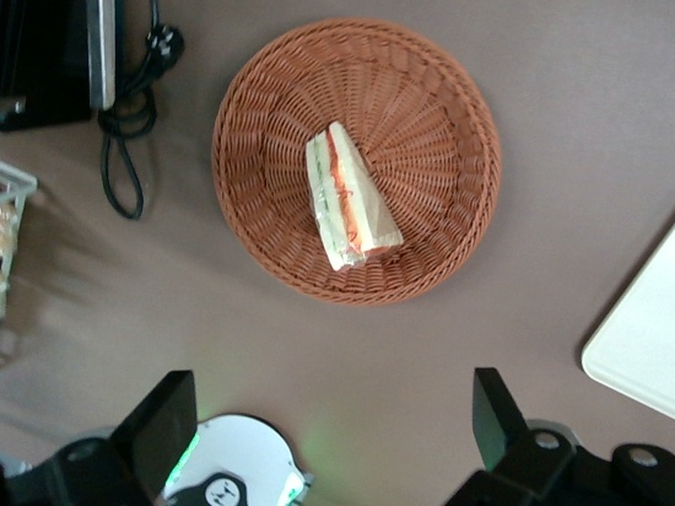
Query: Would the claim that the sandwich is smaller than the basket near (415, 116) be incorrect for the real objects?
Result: No.
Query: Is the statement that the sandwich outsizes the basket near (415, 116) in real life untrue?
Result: Yes.
